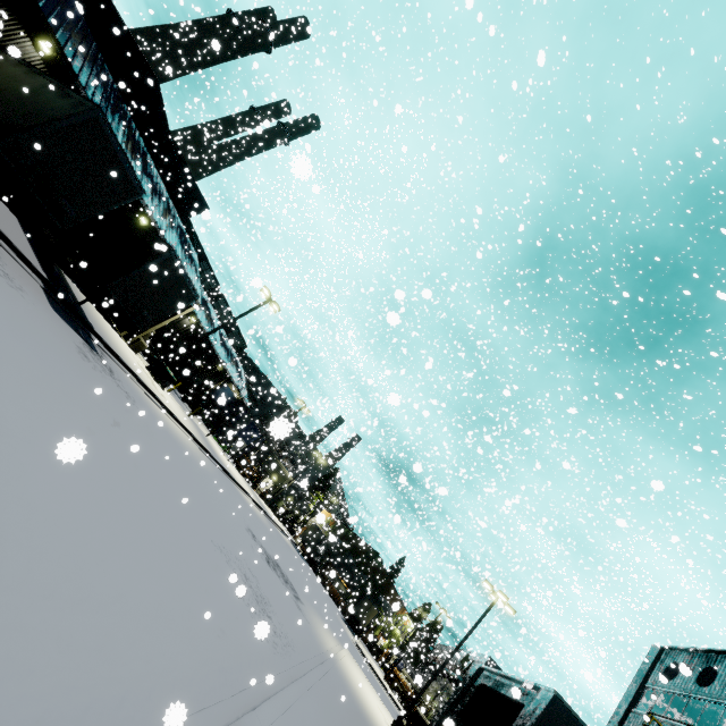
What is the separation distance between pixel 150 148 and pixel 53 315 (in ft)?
60.7

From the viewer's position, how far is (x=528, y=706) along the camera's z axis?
400 inches

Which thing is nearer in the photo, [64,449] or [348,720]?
[64,449]

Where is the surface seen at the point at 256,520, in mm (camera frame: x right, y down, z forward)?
(-8674, 12849, 29688)

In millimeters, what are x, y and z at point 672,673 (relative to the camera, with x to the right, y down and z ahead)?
(16938, 17000, 19891)

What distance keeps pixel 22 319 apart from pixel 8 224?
7.72m

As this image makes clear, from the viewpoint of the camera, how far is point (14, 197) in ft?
63.3

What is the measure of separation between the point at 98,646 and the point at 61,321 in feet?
40.5

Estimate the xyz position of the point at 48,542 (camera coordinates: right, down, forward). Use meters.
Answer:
(-4.01, 2.29, 4.62)

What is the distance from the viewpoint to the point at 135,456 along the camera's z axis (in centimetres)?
1046

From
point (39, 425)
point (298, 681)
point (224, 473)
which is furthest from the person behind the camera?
point (224, 473)

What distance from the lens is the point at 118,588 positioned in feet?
17.8

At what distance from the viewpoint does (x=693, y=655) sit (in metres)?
19.7

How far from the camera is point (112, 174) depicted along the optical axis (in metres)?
10.0

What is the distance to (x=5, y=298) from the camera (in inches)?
355

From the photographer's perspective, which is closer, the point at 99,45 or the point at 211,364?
the point at 99,45

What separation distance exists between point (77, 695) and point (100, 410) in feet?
27.4

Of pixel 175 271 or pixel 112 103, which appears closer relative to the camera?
pixel 175 271

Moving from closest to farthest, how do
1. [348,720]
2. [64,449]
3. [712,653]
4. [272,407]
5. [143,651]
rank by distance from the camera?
[64,449] < [143,651] < [348,720] < [712,653] < [272,407]

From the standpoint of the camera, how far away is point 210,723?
5176 mm

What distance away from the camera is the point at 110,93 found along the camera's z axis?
2028cm

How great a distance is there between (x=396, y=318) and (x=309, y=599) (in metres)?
30.0

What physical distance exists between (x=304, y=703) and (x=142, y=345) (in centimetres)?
2483
